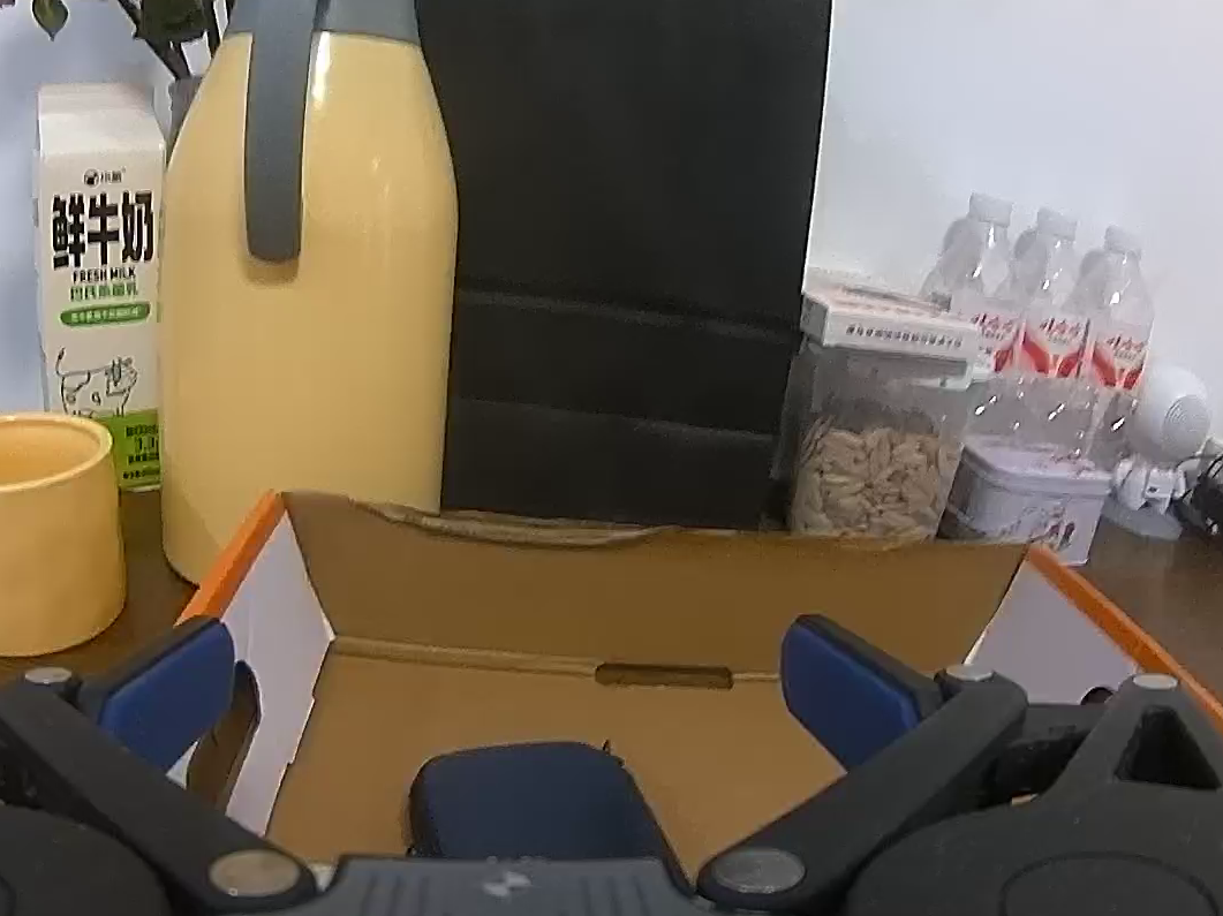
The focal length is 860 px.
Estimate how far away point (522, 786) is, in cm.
24.1
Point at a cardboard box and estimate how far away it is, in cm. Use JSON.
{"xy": [389, 636], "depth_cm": 34.3}
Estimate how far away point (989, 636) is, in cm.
34.1
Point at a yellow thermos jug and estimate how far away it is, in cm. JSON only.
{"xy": [312, 183], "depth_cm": 32.4}
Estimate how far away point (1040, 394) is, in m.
0.533
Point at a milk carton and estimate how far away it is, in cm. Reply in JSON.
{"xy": [100, 137], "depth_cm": 41.5}
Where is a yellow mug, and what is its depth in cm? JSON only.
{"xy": [17, 564], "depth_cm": 29.7}
